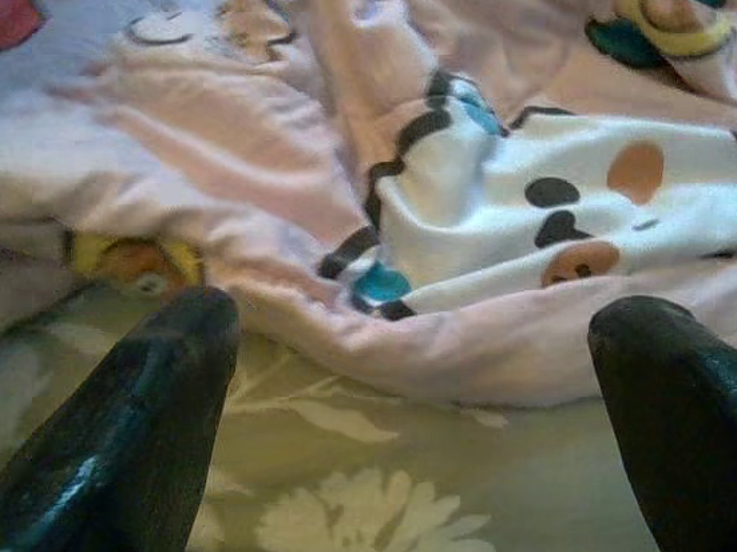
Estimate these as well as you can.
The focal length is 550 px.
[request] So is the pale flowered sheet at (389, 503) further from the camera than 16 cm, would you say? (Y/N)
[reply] Y
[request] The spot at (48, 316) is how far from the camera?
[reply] The depth is 26.6 cm.
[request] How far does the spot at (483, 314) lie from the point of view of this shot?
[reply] 21.4 cm, roughly.
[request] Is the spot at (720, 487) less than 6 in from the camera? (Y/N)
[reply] Y
